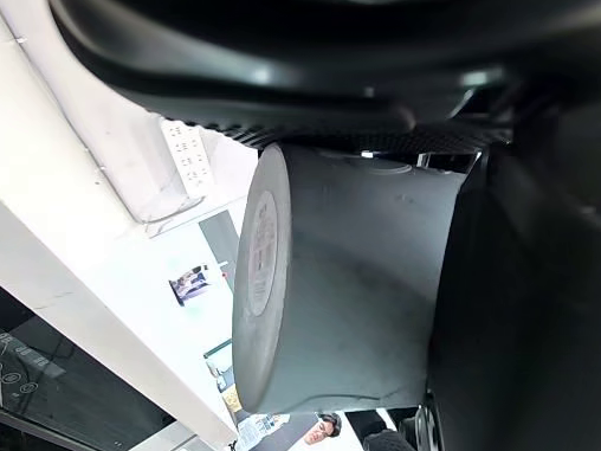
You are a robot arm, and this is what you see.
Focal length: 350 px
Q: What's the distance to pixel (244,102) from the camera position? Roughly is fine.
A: Its depth is about 2in.
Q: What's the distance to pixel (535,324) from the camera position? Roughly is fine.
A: Its depth is about 2in.
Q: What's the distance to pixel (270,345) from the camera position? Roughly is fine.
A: Its depth is about 3in.
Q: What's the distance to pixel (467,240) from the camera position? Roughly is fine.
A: Its depth is about 2in.
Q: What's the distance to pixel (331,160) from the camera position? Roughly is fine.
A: Its depth is about 3in.
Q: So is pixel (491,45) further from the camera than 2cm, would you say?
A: yes
